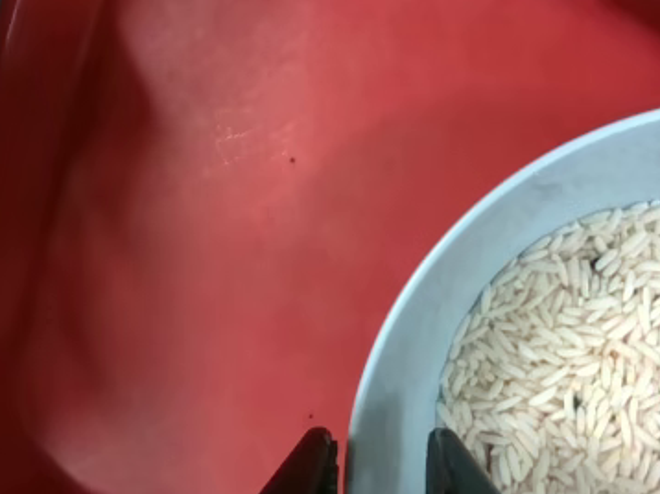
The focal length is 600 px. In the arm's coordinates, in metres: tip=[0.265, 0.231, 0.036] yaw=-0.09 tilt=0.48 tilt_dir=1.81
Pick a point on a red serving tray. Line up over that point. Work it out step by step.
Red serving tray: at (165, 183)
Where the gripper would land: (413, 387)
Error right in the image: about -0.065 m
Error up in the image: about 0.049 m
Image right, in the arm's axes = (cos(yaw), sin(yaw)) = (cos(-0.09), sin(-0.09)) = (0.996, -0.090)
Image up, in the arm's axes = (-sin(yaw), cos(yaw)) = (0.090, 0.996)
Move = error right * image right + error up * image up = -0.065 * (0.996, -0.090) + 0.049 * (0.090, 0.996) = (-0.060, 0.055) m
Goal = tip + move = (0.265, 0.231) + (-0.060, 0.055) = (0.205, 0.286) m
Distance to move = sqrt((-0.060)^2 + 0.055^2) = 0.081 m
Lined up to begin with (within 0.02 m)? 0.081 >= 0.02, so no
